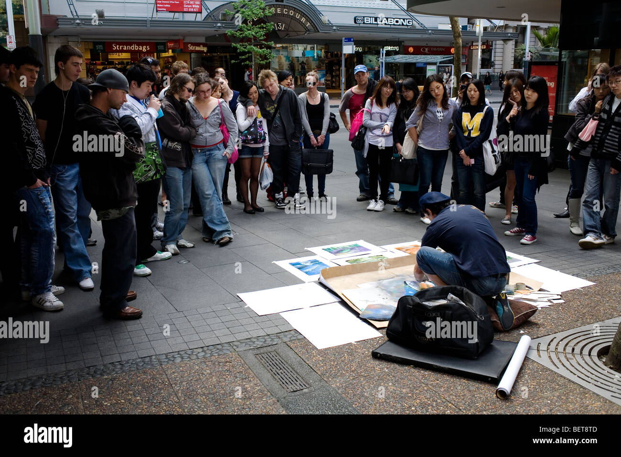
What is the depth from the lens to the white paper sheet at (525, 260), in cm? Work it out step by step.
Opposite edges: (505, 251), (540, 261)
Real size across the view ≈ 39.3 cm
Size in pixels = √((540 - 505)² + (261 - 251)²) = 36 px
Focal length ≈ 590 px
Depth = focal length · real size / size in pixels = 590 · 39.3 / 36 = 644.1 cm
